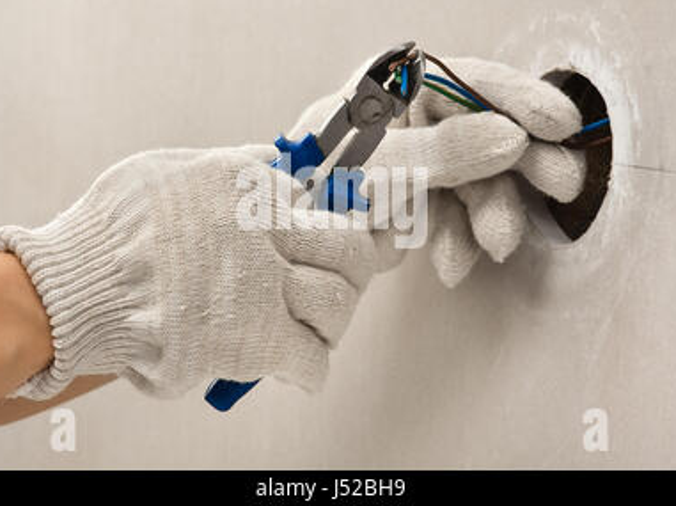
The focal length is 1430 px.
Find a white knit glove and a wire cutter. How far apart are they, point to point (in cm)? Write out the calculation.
White knit glove: at (188, 277), depth ≈ 61.0 cm
Wire cutter: at (364, 142), depth ≈ 64.0 cm
Difference across the image ≈ 9.6 cm
Depth difference = 64.0 − 61.0 = 3.0 cm
Straight-line distance = √(difference across the image² + depth difference²) = √(9.6² + 3.0²) = 10.1 cm
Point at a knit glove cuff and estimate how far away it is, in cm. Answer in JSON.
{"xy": [84, 290], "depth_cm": 59.9}
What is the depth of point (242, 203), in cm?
62.1
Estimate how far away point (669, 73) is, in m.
0.61
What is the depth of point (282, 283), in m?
0.64
